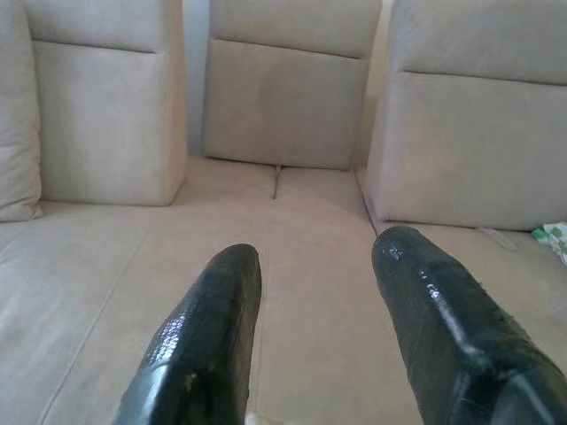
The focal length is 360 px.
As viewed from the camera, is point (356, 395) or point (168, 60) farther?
point (168, 60)

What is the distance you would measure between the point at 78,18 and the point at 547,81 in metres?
1.160

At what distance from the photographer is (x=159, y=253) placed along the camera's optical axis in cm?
78.6

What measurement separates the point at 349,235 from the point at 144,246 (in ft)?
1.579

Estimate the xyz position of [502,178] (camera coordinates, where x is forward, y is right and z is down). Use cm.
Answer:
(94.3, 56.4, -9.1)

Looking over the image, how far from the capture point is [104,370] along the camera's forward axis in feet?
1.789

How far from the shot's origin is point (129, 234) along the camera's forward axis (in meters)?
0.833

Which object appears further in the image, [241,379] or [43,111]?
[43,111]

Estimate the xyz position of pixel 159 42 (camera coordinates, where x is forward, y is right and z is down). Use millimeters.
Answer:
(875, -306, -413)

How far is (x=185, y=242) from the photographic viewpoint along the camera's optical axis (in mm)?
823

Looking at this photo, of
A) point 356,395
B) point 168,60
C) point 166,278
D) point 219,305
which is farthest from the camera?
point 168,60

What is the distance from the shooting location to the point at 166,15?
0.860 meters

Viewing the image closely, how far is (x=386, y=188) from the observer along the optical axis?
0.958m

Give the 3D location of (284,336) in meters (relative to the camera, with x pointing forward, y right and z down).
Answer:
(0.622, -0.003, 0.211)

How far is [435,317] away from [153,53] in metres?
0.976

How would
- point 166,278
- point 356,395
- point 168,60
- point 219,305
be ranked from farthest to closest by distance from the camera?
1. point 168,60
2. point 166,278
3. point 356,395
4. point 219,305

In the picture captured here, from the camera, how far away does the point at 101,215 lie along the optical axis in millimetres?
888

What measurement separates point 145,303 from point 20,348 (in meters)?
0.191

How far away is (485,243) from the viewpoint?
0.916 meters

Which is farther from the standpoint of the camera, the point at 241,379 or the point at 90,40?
the point at 90,40

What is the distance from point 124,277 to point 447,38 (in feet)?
3.015

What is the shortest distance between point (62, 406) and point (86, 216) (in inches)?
19.45

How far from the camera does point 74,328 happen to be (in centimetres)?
60.4
